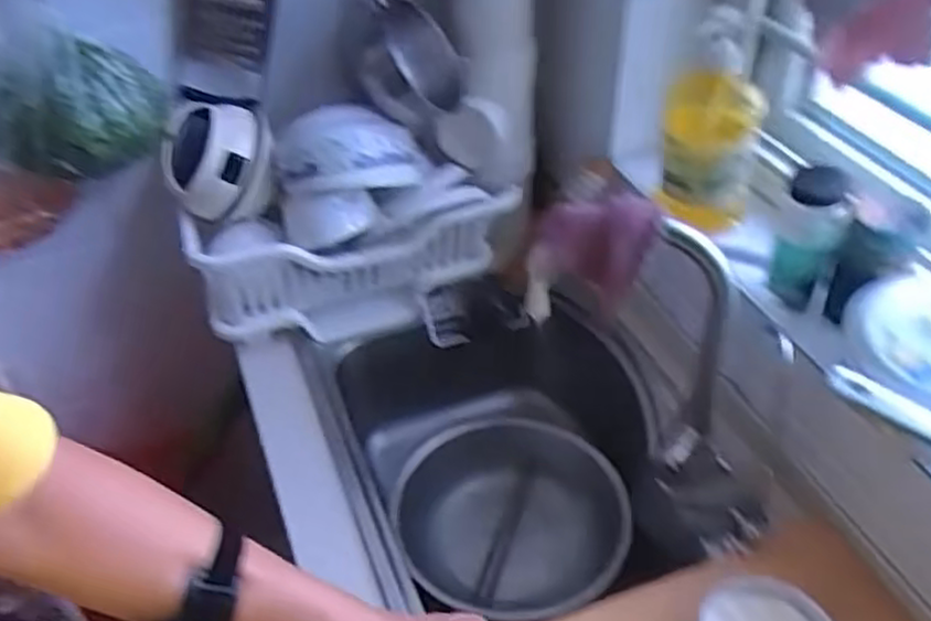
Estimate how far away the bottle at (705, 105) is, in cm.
94.2
